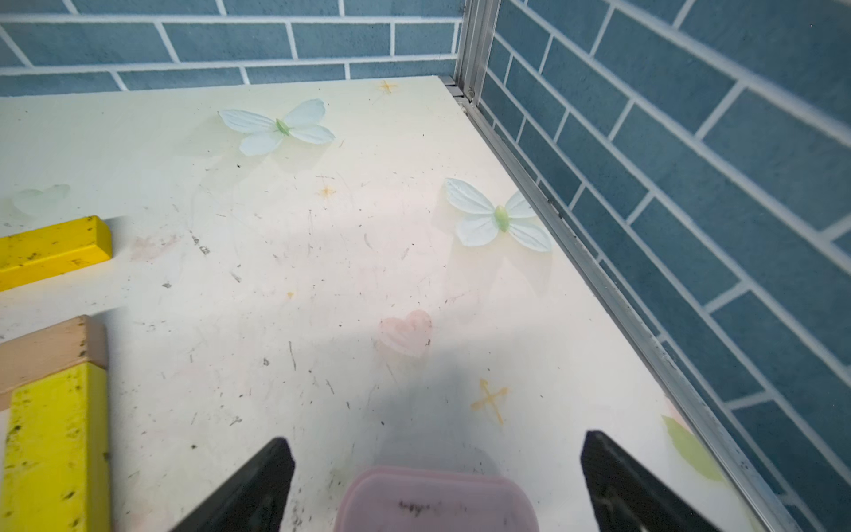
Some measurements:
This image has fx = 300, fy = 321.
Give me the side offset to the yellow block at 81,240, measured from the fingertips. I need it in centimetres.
23.0 left

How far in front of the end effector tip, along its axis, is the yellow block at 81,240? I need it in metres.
0.120

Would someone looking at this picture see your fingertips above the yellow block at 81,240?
no

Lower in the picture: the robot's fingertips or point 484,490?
point 484,490

